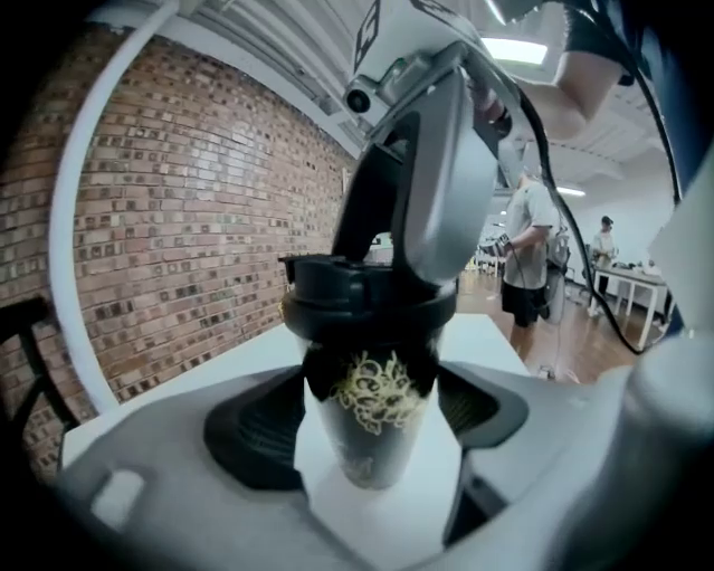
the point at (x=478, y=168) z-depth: 4 cm.
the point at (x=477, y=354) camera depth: 27 cm.
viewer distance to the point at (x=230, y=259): 81 cm.
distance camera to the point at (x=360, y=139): 200 cm.
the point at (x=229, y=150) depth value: 67 cm.
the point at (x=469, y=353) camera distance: 28 cm.
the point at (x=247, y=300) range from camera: 91 cm.
